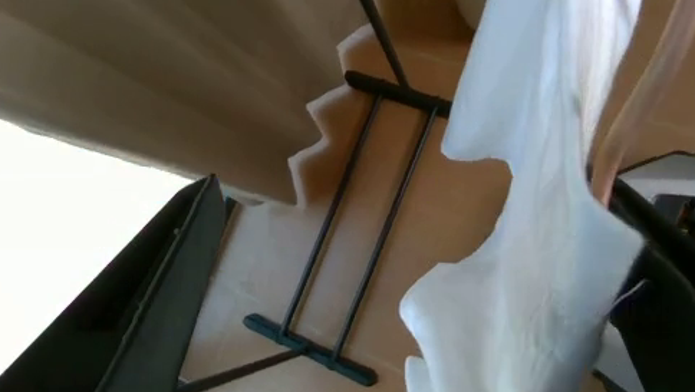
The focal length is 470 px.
- point column 444, row 185 rearward offset from point column 234, row 106: 0.27 metres
- camera depth of point column 256, row 313: 1.31 metres
- camera depth of point column 398, row 385: 1.18 metres
- point column 474, row 6 depth (from camera): 1.10 metres
- point column 368, row 108 range from camera: 1.31 metres
- point column 322, row 213 range from camera: 1.30 metres
